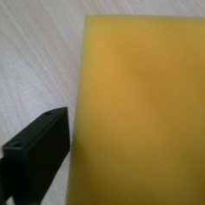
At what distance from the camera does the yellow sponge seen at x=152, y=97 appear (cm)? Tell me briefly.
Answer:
About 7.7 centimetres from the camera.
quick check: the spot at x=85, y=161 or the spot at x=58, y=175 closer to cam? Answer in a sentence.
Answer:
The nearer one is the spot at x=85, y=161.
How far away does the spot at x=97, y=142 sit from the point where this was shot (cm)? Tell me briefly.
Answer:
Around 7.9 centimetres.
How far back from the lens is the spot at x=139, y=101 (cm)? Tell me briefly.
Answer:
7.8 centimetres or so.
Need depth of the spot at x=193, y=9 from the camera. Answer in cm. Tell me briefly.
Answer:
11.7 centimetres.
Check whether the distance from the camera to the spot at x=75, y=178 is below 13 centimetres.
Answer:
yes
